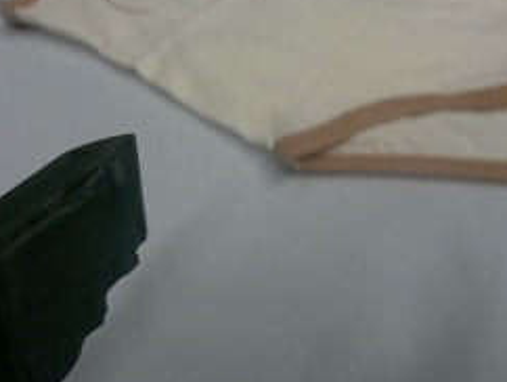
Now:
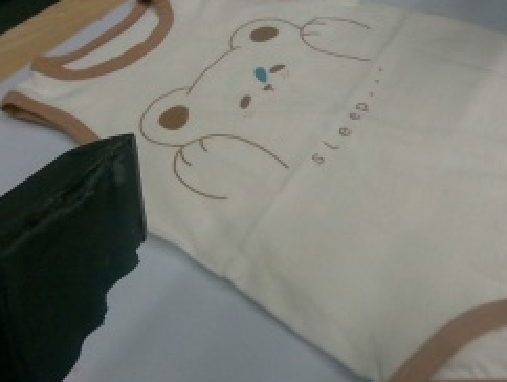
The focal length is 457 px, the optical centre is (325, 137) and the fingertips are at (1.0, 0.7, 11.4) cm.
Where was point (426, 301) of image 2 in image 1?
[338, 91]
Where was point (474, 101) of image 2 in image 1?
out of view
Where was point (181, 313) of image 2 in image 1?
[80, 94]
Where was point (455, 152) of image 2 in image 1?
out of view
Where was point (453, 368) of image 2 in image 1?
[356, 144]
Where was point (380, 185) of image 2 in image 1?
[310, 8]
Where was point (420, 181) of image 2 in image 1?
[352, 6]
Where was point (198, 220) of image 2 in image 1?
[116, 27]
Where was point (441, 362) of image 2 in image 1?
[343, 137]
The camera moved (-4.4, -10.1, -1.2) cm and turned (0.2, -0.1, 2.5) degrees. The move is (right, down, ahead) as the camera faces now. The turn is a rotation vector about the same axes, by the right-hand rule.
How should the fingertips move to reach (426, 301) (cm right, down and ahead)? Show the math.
Match in image 1: (338, 91)
Lens distortion: small
Without the rotation = (338, 91) rotated by (-0.2, 0.1, -2.5) degrees = (337, 92)
Parallax in y = 92 - 301 = -209 px
Pixels from centre = 92 - 137 = -45 px
Depth = (focal length · move down - pixels from centre · move ahead) / parallax = (457 · (-10.1) - (-45) · (-1.2)) / (-209) = (-4615.7 - 54) / (-209) = -4669.7 / (-209) = 22.3 cm
Right of the camera = (x - centre x) · depth / focal length = (426 - 325) · 22.3 / 457 = 4.9 cm
Down from the camera = (y - centre y) · depth / focal length = (301 - 137) · 22.3 / 457 = 8.0 cm
From the fingertips = (right, down, depth) - fingertips = (4.9, 8.0, 22.3) - (1.0, 0.7, 11.4) = (3.9, 7.3, 10.9) cm
Between the fingers? no
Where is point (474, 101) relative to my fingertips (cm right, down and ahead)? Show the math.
Match in image 1: out of view, so can't triangulate
Estimated depth ≈ 31.9 cm
Right of the camera = (x - centre x) · depth / focal length = (474 - 325) · 31.9 / 457 = 10.4 cm
Down from the camera = (y - centre y) · depth / focal length = (101 - 137) · 31.9 / 457 = -2.5 cm
From the fingertips = (right, down, depth) - fingertips = (10.4, -2.5, 31.9) - (1.0, 0.7, 11.4) = (9.4, -3.2, 20.5) cm
Between the fingers? no
